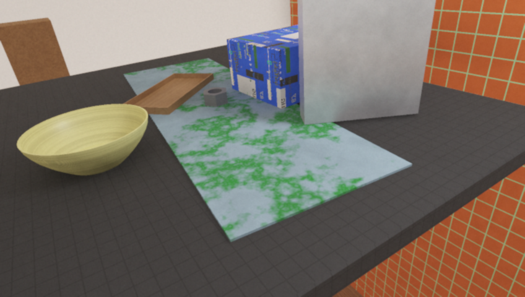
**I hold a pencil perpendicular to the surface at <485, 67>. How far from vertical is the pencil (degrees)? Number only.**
90

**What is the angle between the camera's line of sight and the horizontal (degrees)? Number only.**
28

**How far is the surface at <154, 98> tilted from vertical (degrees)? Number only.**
90

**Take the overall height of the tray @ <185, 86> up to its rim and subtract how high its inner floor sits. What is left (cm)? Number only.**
1.0

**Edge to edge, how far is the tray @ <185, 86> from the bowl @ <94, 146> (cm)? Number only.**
7.9

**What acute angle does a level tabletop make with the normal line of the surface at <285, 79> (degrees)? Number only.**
0

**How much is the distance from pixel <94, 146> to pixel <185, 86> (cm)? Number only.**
25.5

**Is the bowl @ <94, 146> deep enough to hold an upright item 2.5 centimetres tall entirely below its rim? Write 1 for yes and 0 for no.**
1

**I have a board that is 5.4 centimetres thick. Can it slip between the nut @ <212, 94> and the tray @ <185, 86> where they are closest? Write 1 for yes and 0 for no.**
0

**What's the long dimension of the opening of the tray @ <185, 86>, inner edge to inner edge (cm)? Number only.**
18.9

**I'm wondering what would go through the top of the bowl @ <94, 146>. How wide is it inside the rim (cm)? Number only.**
14.1

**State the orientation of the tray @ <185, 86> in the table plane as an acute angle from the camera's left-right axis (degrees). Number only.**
75

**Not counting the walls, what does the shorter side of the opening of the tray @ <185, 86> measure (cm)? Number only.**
8.7

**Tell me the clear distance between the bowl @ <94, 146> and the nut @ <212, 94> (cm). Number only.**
12.9

